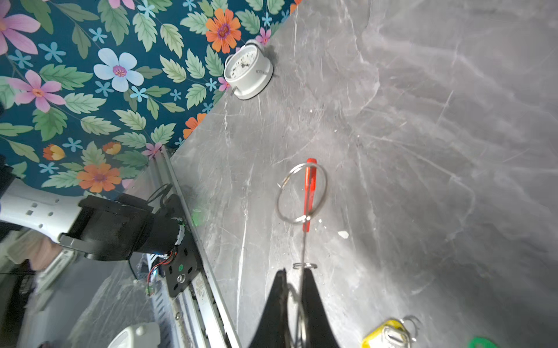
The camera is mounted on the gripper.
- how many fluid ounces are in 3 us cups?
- there are 24 us fluid ounces in 3 us cups.
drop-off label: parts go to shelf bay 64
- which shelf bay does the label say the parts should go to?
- the label says shelf bay 64.
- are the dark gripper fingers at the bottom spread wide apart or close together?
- they're close together, with only a narrow gap between them.
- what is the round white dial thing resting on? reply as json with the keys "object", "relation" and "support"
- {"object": "round white dial thing", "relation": "on", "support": "grey marbled surface"}
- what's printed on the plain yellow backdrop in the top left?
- the backdrop isn't plain yellow, it's dark blue-green with colourful flowers and leaves on it.
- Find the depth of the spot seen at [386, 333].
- The depth is 19.3cm.
